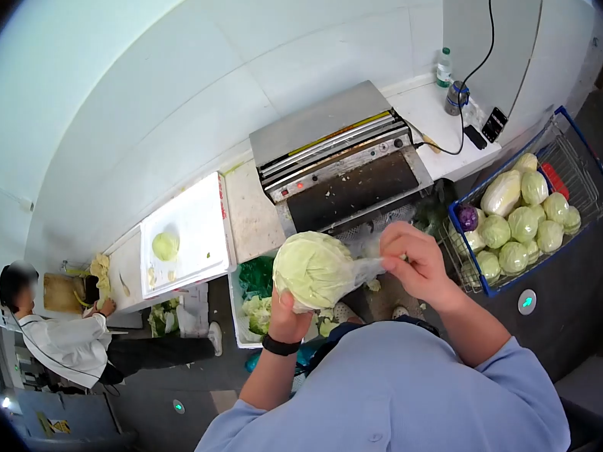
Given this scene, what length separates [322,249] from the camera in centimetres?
31.5

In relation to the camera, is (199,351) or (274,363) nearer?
(274,363)

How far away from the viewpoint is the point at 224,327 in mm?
1659

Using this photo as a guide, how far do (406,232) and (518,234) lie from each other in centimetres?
67.3

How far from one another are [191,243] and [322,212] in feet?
2.033

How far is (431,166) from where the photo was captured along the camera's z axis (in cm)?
69.9

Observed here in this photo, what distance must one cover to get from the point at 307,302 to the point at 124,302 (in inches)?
54.03

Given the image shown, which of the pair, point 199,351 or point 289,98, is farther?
point 199,351

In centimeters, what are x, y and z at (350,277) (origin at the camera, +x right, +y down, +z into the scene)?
(6.8, 7.2, 32.2)

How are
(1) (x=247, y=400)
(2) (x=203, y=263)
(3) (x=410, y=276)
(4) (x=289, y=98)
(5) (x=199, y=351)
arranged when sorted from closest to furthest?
1. (3) (x=410, y=276)
2. (1) (x=247, y=400)
3. (4) (x=289, y=98)
4. (2) (x=203, y=263)
5. (5) (x=199, y=351)

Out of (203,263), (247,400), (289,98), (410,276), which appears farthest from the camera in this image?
(203,263)

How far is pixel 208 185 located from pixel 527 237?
130.3 cm

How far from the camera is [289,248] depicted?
32.7 centimetres

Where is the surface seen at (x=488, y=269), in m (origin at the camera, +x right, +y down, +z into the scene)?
(0.632, 0.153, 0.607)

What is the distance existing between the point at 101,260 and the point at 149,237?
2.303ft

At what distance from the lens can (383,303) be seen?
131.4cm

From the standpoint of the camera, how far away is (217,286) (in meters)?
1.802

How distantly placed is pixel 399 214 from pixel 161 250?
3.740 ft

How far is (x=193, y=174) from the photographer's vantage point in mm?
1030

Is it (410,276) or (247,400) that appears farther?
(247,400)

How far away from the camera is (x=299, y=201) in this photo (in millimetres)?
724

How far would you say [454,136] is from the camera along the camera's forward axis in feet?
2.310

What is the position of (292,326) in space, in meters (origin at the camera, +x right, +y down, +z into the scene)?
(-0.016, 0.161, 0.356)
